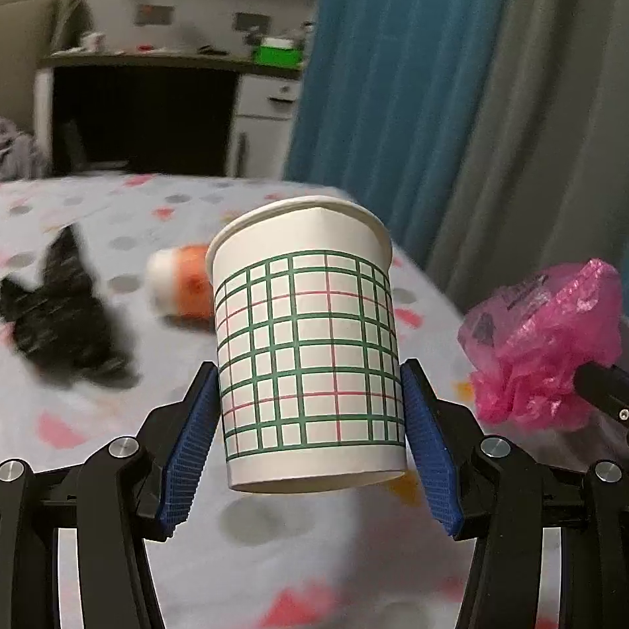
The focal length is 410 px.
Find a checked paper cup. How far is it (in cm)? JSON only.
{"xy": [306, 361], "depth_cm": 10.0}
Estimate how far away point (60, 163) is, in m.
1.27
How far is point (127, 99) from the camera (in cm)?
137.4
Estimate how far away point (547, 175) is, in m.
0.48
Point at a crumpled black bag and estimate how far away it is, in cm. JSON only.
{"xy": [64, 314], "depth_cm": 23.7}
